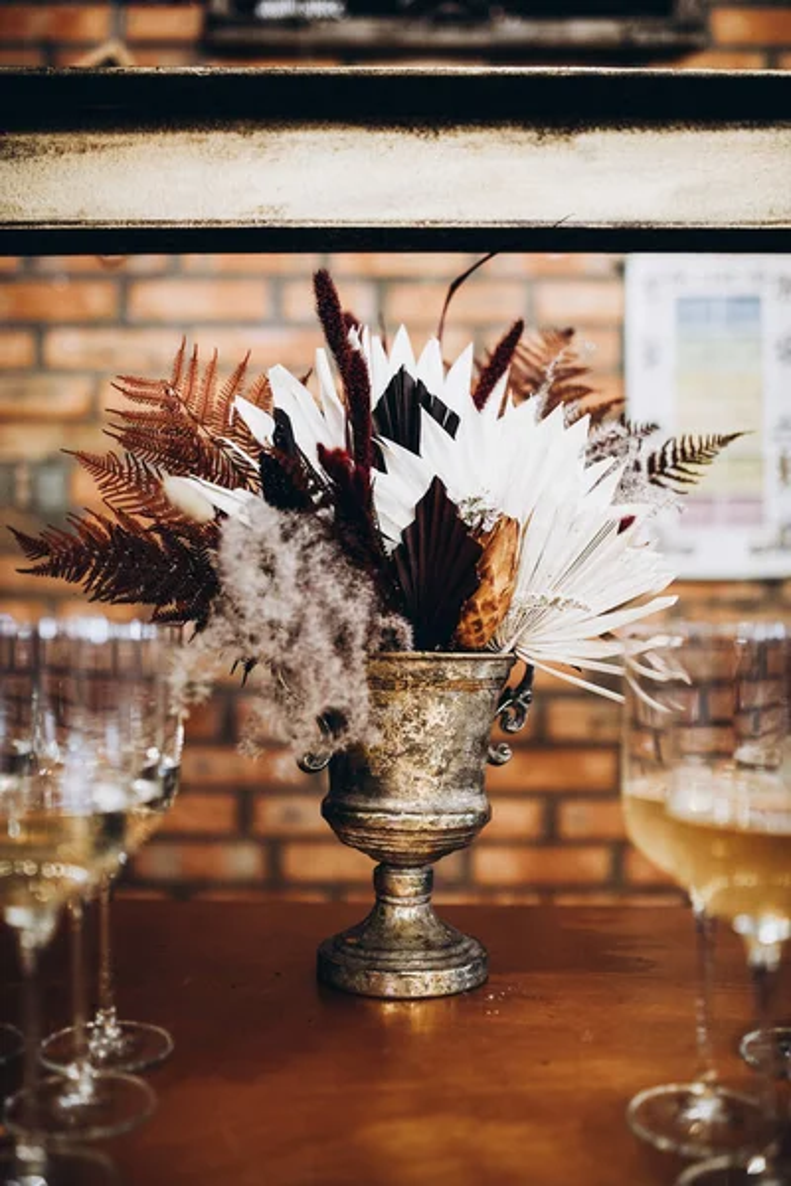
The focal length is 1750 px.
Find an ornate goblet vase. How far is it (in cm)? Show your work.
Location: (418, 819)
Opposite edges: (386, 993), (445, 657)
Size in pixels = √((445 − 386)² + (993 − 657)²) = 341 px
Real size ≈ 19.0 cm
Distance = focal length × real size / size in pixels = 1750 × 19.0 / 341 = 97.5 cm
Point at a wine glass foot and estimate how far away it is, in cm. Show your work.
Location: (697, 1119)
Opposite edges: (627, 1113), (764, 1127)
Size in pixels = √((764 − 627)² + (1127 − 1113)²) = 138 px
Real size ≈ 6.4 cm
Distance = focal length × real size / size in pixels = 1750 × 6.4 / 138 = 81.2 cm
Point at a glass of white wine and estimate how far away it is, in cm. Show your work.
Location: (661, 841)
Opposite edges: (645, 631), (701, 1157)
Size in pixels = √((701 − 645)² + (1157 − 631)²) = 529 px
Real size ≈ 26.2 cm
Distance = focal length × real size / size in pixels = 1750 × 26.2 / 529 = 86.7 cm
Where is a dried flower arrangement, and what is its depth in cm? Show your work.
Location: (378, 512)
Opposite edges: (16, 536), (675, 501)
Size in pixels = √((675 − 16)² + (536 − 501)²) = 660 px
Real size ≈ 36.5 cm
Distance = focal length × real size / size in pixels = 1750 × 36.5 / 660 = 96.8 cm
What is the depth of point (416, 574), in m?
0.938
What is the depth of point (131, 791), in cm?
87.6
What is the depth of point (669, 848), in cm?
85.0
